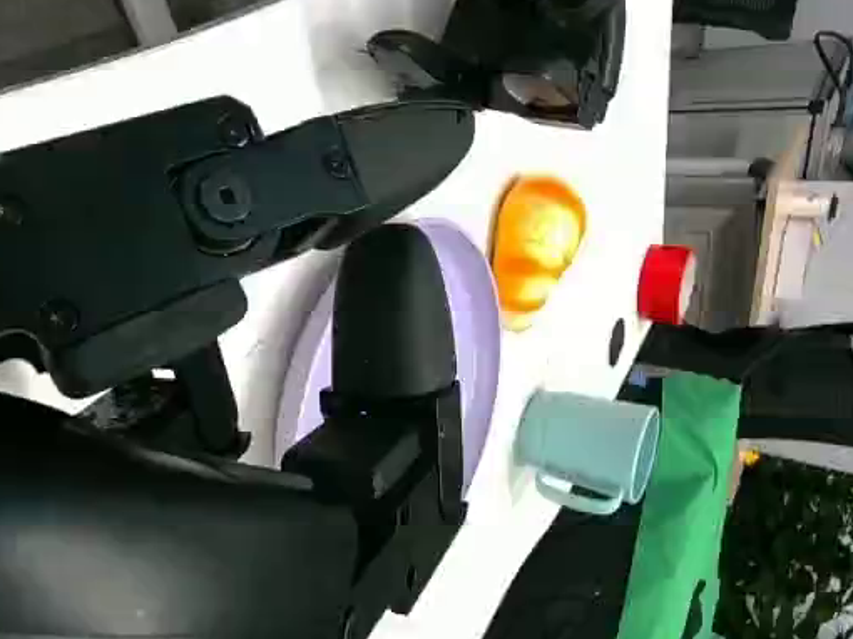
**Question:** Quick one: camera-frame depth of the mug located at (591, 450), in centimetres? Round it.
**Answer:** 51 cm

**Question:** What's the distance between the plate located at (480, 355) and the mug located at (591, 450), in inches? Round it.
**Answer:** 6 in

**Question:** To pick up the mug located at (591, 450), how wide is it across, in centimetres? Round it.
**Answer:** 11 cm

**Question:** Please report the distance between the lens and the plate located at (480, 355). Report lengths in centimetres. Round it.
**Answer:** 41 cm

